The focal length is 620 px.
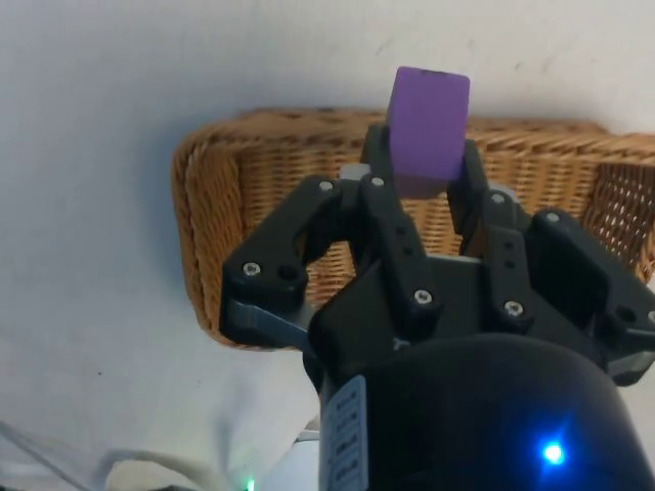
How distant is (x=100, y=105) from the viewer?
1.274 ft

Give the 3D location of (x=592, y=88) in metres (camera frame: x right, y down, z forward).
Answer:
(0.159, -0.102, 0.380)

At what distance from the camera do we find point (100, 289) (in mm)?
493

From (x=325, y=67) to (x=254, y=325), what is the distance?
256mm

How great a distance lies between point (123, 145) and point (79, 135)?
0.027 metres

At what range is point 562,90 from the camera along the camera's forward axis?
1.248ft

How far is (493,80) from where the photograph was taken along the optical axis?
0.376m

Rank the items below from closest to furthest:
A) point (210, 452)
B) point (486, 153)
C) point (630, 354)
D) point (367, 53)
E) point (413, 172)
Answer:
point (630, 354)
point (413, 172)
point (486, 153)
point (367, 53)
point (210, 452)

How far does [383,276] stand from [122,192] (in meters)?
0.326

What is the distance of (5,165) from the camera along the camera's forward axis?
418 mm

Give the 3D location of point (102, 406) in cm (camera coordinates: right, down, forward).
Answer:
(-21.4, 14.3, 59.4)

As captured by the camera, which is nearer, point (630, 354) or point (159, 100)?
point (630, 354)

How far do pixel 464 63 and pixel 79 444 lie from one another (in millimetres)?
522

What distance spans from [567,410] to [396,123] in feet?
0.421

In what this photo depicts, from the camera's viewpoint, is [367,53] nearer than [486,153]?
No

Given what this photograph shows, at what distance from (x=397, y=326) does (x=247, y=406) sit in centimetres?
47.4

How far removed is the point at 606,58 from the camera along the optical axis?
367mm

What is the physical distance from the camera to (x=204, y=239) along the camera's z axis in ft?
1.259

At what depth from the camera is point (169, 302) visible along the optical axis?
502 mm

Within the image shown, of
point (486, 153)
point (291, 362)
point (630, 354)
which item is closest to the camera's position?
point (630, 354)

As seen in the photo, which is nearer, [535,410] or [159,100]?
[535,410]

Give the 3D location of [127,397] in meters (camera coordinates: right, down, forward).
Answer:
(-0.188, 0.132, 0.584)

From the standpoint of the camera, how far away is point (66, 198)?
1.430 ft
